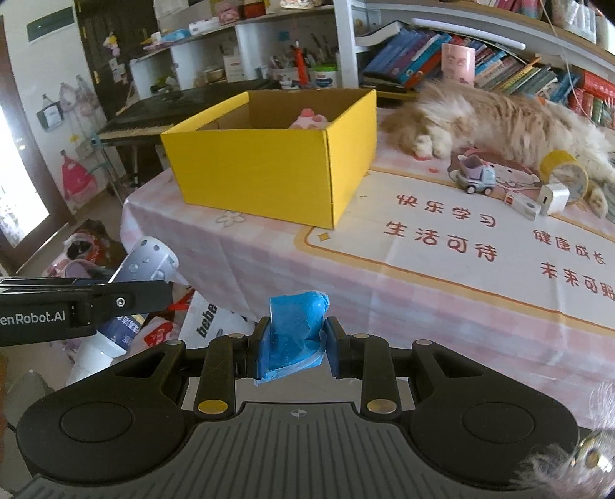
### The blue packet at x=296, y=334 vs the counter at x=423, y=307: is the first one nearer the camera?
yes

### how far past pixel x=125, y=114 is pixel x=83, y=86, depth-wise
50.0cm

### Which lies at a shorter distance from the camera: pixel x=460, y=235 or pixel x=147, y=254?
pixel x=147, y=254

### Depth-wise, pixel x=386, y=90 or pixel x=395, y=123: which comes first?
pixel x=395, y=123

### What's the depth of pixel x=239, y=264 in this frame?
35.8cm

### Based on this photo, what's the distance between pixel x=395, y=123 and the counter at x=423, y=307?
41.4cm

